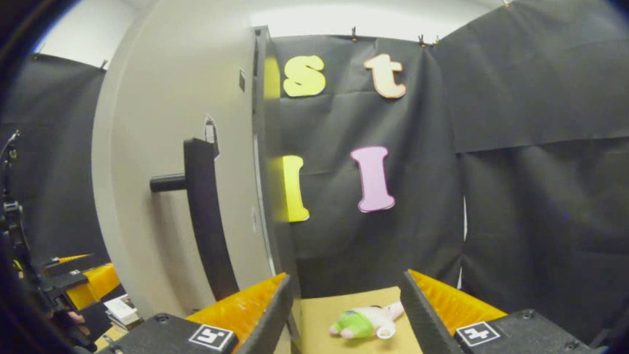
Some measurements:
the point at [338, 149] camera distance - 40 inches.
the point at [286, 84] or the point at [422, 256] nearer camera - The point at [422, 256].
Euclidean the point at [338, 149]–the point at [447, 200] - 23 inches.
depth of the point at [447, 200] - 38 inches.
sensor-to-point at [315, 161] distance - 39 inches.
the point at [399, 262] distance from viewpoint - 36 inches.
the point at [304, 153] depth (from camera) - 39 inches.
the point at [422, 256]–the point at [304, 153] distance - 30 inches.
